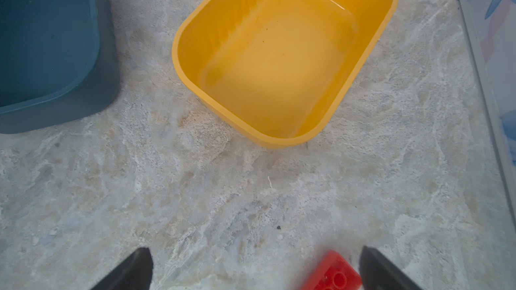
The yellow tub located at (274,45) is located 25.1 centimeters from the end effector's fingertips.
